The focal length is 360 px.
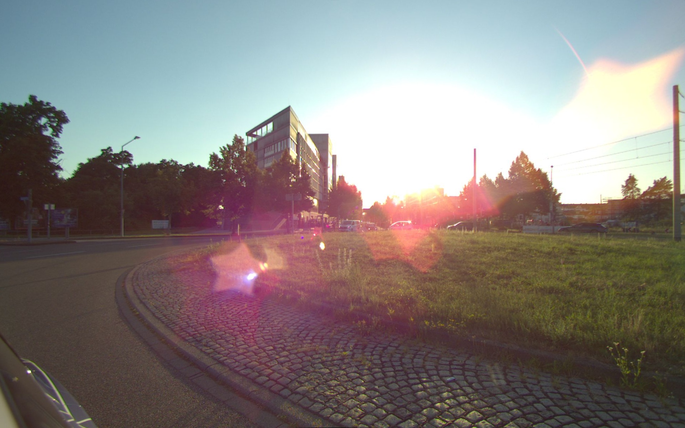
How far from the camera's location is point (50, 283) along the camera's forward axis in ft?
28.4

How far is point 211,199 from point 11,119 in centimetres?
2199

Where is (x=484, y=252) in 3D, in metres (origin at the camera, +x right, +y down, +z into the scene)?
(4.88, 1.29, 11.80)

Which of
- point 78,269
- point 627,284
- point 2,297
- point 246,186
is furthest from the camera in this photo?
point 246,186

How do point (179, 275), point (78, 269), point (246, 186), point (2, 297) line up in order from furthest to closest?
1. point (246, 186)
2. point (78, 269)
3. point (179, 275)
4. point (2, 297)

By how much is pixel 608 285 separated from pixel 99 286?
10.1m

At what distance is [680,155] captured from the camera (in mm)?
19432

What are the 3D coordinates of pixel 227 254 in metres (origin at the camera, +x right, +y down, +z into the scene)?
(-3.88, 1.42, 12.62)

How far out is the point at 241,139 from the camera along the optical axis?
50.6 m

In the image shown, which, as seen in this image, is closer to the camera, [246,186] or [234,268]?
[234,268]

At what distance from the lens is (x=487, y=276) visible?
7.33m

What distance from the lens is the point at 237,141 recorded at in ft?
164

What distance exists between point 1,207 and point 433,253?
159 feet

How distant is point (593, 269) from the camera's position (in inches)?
300

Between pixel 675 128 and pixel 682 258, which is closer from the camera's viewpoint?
pixel 682 258

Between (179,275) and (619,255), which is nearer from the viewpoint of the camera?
(179,275)

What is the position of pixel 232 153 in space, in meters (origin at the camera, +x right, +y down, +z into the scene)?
(-14.11, -7.69, 47.90)

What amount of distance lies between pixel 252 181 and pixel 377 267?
39336mm

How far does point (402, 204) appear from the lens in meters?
79.9

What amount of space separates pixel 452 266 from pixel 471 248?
464cm

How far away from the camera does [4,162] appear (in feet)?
123

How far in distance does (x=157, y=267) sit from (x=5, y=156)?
40065mm

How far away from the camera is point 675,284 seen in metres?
5.62
